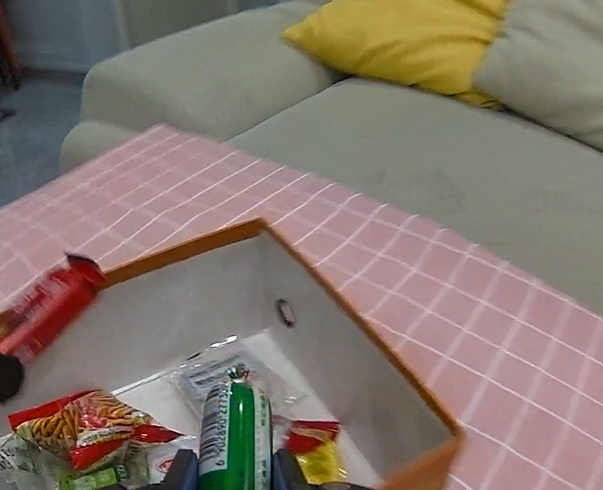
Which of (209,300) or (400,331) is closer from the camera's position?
(209,300)

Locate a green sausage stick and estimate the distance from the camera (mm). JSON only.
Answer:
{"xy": [234, 463], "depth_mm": 123}

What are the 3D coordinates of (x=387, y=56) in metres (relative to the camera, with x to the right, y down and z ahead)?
(0.153, -0.330, 0.865)

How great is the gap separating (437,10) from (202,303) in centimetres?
74.7

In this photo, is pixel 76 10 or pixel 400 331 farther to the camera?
pixel 76 10

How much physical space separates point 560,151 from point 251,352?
568mm

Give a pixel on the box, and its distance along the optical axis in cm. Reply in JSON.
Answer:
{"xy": [357, 323], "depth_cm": 29.5}

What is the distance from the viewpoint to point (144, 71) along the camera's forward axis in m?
0.801

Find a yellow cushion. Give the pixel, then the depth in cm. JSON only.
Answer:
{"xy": [412, 15], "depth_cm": 86.8}

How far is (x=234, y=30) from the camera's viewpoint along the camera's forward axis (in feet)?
3.115

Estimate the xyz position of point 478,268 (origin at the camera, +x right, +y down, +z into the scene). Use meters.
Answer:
(0.175, 0.019, 0.499)

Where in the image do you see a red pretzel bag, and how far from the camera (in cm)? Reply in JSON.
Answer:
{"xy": [84, 420], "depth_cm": 28.7}

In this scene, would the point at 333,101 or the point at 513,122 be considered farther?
the point at 333,101

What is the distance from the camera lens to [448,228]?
0.555 metres

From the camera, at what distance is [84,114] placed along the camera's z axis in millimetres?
865

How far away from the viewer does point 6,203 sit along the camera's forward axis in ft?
4.565

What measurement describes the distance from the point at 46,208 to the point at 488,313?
1.673ft

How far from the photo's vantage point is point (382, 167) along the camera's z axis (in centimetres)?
66.0

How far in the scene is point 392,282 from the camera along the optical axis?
486 mm

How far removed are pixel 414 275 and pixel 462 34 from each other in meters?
0.541

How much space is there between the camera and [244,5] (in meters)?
2.750
